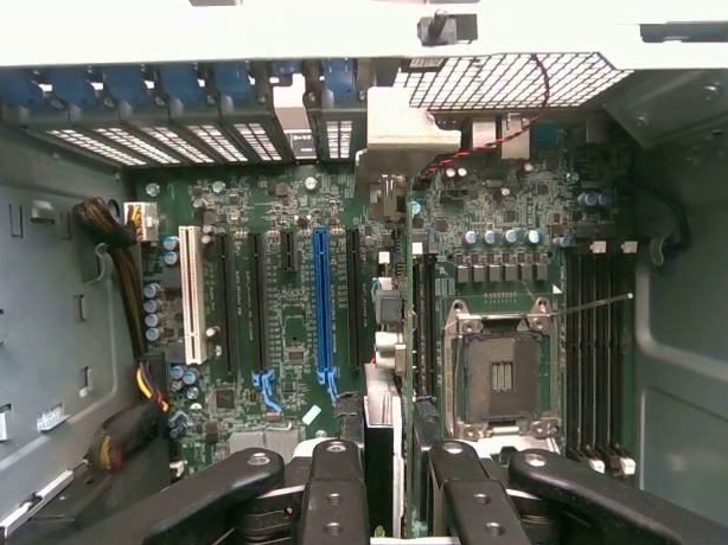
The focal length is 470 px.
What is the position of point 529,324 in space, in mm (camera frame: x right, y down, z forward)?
(108, 34, 305)

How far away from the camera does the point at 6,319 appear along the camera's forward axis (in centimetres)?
18.5

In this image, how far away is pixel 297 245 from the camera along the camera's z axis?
0.298 m

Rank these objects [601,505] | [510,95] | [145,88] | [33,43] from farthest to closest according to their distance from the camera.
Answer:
[510,95], [145,88], [33,43], [601,505]

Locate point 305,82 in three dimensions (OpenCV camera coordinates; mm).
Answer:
(-24, -77, 189)

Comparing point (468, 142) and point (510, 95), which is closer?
point (510, 95)

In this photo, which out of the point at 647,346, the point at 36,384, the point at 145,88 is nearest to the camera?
the point at 145,88

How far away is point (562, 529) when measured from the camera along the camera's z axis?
0.096m

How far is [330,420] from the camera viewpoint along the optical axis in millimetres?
304

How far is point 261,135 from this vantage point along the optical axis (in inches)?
8.84

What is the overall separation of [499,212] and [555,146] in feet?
0.185

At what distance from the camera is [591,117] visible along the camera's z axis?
28.0 cm

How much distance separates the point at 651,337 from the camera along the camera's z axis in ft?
0.994

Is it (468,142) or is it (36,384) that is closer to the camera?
(36,384)

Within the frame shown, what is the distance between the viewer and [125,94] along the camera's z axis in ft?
0.591

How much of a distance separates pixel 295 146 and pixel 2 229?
0.138 metres

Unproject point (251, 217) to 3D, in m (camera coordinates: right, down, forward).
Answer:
(-0.071, -0.035, 0.297)

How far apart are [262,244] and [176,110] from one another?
0.392ft

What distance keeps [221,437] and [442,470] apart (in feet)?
0.782

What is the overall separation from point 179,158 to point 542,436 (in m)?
0.286

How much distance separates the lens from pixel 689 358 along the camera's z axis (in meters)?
0.269

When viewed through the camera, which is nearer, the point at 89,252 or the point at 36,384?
the point at 36,384

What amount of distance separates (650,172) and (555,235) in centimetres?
6.7
